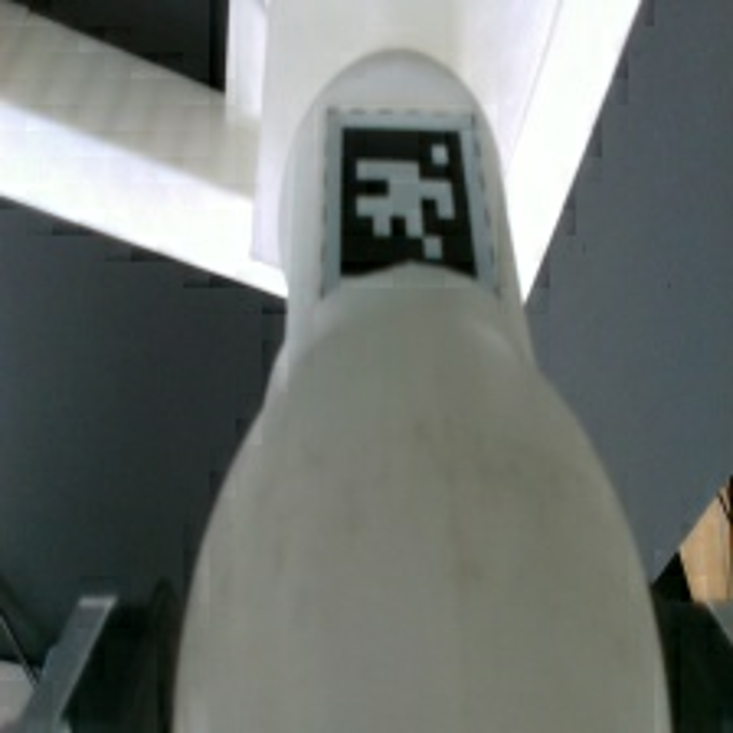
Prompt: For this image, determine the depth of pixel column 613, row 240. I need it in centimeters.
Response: 20.8 cm

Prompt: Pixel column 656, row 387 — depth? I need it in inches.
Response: 9.5 in

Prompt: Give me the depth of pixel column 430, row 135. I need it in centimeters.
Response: 9.1 cm

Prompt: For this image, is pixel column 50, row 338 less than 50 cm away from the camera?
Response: yes

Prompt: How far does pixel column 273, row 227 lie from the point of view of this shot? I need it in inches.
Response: 4.8 in

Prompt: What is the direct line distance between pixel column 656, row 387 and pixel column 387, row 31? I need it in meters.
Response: 0.194 m

